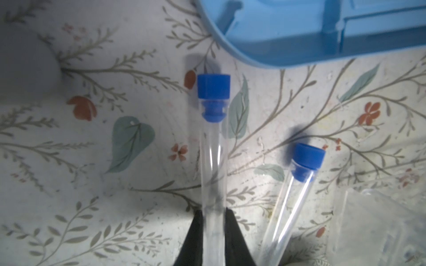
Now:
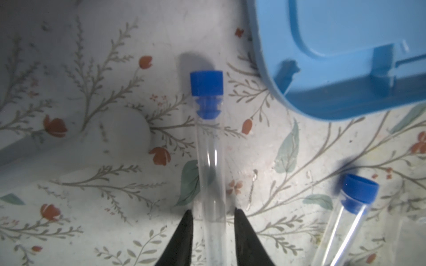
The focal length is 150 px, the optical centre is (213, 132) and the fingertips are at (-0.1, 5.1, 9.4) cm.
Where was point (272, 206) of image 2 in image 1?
[221, 176]
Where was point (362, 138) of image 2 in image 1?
[313, 105]
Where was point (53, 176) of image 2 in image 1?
out of view
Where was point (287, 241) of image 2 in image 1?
[239, 216]
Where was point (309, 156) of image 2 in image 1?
[260, 121]
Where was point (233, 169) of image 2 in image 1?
[176, 130]
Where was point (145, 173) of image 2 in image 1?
[63, 129]
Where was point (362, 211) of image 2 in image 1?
[309, 178]
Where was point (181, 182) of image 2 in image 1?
[112, 144]
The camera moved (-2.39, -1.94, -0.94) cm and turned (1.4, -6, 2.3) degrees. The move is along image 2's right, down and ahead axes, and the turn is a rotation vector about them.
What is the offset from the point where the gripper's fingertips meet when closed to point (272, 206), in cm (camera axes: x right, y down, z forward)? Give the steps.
Same point in image 1: (221, 176)
Lens distortion: small
Without the rotation = (221, 176) rotated by (-1.4, 6, -2.3) degrees = (239, 180)
Parallax in x = 239 − 272 = -33 px
Pixels from centre = 239 − 213 = 26 px
Depth = (focal length × move right − pixels from centre × move ahead) / parallax = (150 × (-2.39) − 26 × (-0.94)) / (-33) = (-358.5 − (-24.44)) / (-33) = -334.06 / (-33) = 10.1 cm
Right of the camera ≈ 4.0 cm
Down from the camera ≈ 4.6 cm
From the fingertips = (right, down, depth) − fingertips = (4.0, 4.6, 10.1) − (-0.1, 5.1, 9.4) = (4.1, -0.5, 0.7) cm
Between the fingers? maybe
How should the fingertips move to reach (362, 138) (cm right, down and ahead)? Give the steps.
Same point in image 1: (313, 105)
Lens distortion: small
Without the rotation = (313, 105) rotated by (-1.4, 6, -2.3) degrees = (336, 102)
Parallax in y = 102 − 138 = -36 px
Pixels from centre = 102 − 132 = -30 px
Depth = (focal length × move down − pixels from centre × move ahead) / parallax = (150 × (-1.94) − (-30) × (-0.94)) / (-36) = (-291 − 28.2) / (-36) = -319.2 / (-36) = 8.9 cm
Right of the camera = (x − centre x) × depth / focal length = (362 − 213) × 8.9 / 150 = 8.8 cm
Down from the camera = (y − centre y) × depth / focal length = (138 − 132) × 8.9 / 150 = 0.4 cm
From the fingertips = (right, down, depth) − fingertips = (8.8, 0.4, 8.9) − (-0.1, 5.1, 9.4) = (8.9, -4.7, -0.5) cm
Between the fingers? no
